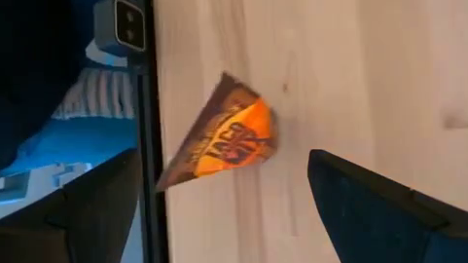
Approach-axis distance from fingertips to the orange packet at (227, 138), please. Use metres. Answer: approx. 0.098m
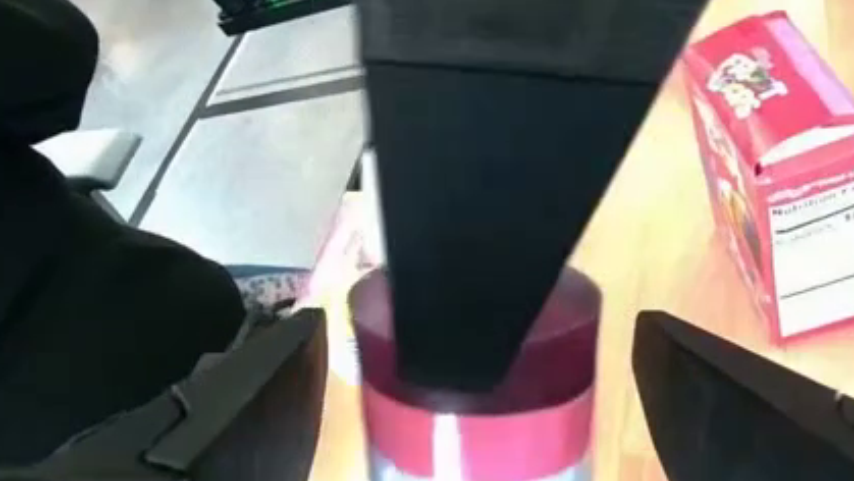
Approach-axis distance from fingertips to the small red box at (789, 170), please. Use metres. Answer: approx. 0.104m
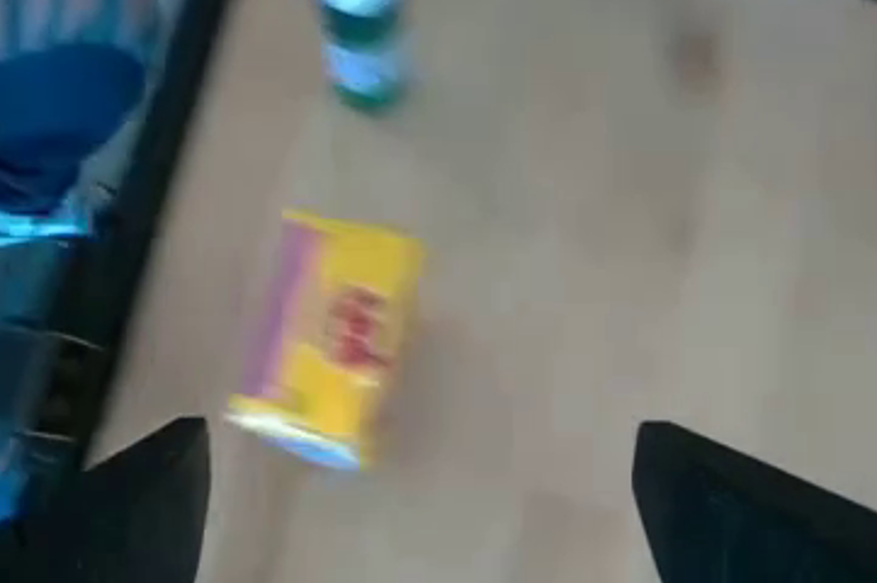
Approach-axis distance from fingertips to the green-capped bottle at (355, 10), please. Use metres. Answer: approx. 0.220m
